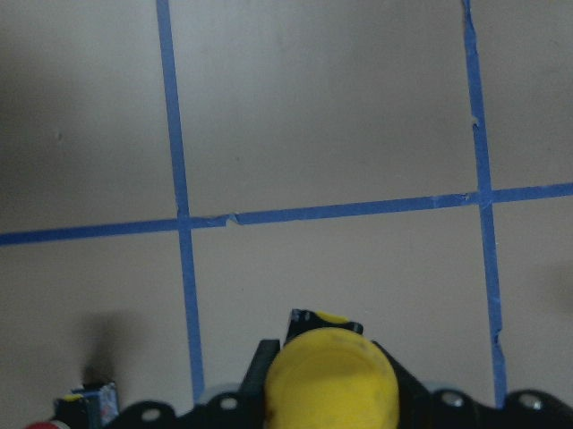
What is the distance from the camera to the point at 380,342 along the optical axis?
0.336 m

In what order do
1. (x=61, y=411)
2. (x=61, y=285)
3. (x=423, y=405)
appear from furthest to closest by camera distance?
(x=61, y=285), (x=61, y=411), (x=423, y=405)

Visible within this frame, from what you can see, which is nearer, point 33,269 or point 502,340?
point 502,340

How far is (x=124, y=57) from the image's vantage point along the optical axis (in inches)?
13.62

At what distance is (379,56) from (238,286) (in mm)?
218

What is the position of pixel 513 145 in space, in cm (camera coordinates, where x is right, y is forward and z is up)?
(17.8, 32.7, 5.6)

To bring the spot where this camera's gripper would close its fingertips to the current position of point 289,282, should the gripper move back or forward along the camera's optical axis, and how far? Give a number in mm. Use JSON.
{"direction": "forward", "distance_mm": 180}

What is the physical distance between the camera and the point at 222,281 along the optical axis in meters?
0.344

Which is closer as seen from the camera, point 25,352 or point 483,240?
point 483,240

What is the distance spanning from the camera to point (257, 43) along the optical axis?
339 mm

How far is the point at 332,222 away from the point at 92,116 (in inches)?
8.62

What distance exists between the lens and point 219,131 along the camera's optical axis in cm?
34.2

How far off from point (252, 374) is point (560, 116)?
1.057 feet

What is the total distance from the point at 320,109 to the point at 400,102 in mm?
64

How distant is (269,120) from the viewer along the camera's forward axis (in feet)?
1.114

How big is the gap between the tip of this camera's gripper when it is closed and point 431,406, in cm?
5.8

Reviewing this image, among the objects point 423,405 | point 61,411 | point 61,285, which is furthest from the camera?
point 61,285

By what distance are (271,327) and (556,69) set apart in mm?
305

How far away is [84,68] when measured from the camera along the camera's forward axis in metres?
0.348

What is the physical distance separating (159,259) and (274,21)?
0.218 m

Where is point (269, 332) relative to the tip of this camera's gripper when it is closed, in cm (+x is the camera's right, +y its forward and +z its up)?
(-2.7, 18.1, -3.8)

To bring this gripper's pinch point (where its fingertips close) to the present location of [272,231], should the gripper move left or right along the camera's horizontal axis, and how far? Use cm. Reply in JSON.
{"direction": "left", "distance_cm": 2.5}

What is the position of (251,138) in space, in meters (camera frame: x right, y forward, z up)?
(-0.030, 0.341, 0.063)

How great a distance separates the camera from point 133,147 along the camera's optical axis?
1.138ft

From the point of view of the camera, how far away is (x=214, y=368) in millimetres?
345

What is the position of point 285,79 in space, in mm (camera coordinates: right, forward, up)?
(-2, 338, 111)

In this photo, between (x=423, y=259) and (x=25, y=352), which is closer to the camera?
(x=423, y=259)
